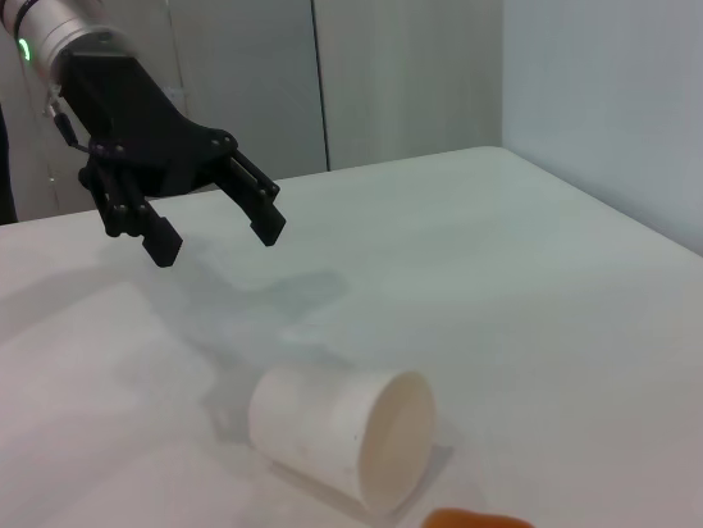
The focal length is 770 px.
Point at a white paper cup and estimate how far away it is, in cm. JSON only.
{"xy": [348, 428], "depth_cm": 42.2}
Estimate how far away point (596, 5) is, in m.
0.832
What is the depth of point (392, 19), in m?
1.521
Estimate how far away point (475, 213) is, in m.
0.849
